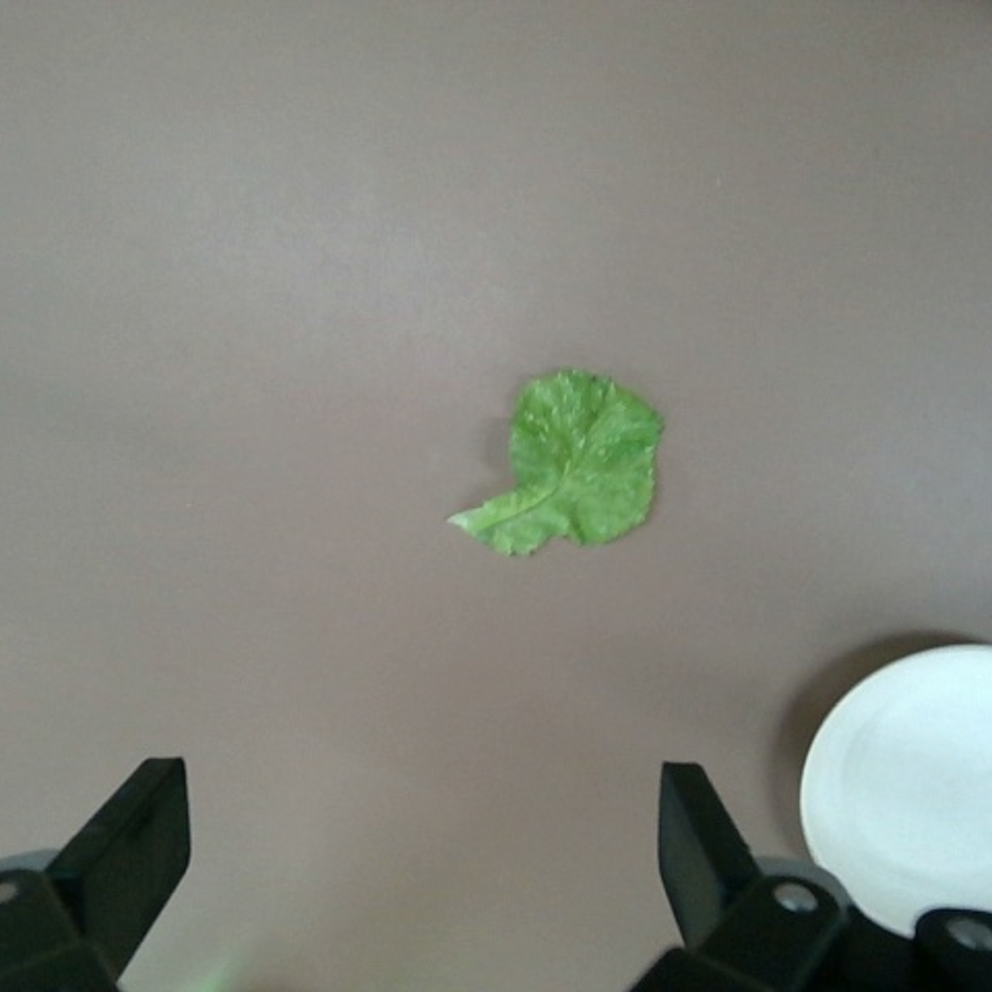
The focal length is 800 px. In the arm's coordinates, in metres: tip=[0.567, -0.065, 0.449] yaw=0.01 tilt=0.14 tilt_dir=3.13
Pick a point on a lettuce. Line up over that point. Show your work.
Lettuce: at (569, 461)
Where the gripper would land: (541, 536)
Offset right in the image ≈ 0.022 m
Offset up in the image ≈ 0.057 m
Image right, in the arm's axes = (cos(yaw), sin(yaw)) = (cos(0.01), sin(0.01)) = (1.000, 0.010)
Image up, in the arm's axes = (-sin(yaw), cos(yaw)) = (-0.010, 1.000)
Move = offset right × image right + offset up × image up = 0.022 × (1.000, 0.010) + 0.057 × (-0.010, 1.000) = (0.021, 0.057) m
Target = tip + move = (0.567, -0.065) + (0.021, 0.057) = (0.588, -0.008) m
Distance to move = √(0.021² + 0.057²) = 0.061 m
Already lined up (within 0.02 m)? 0.061 ≥ 0.02, so no
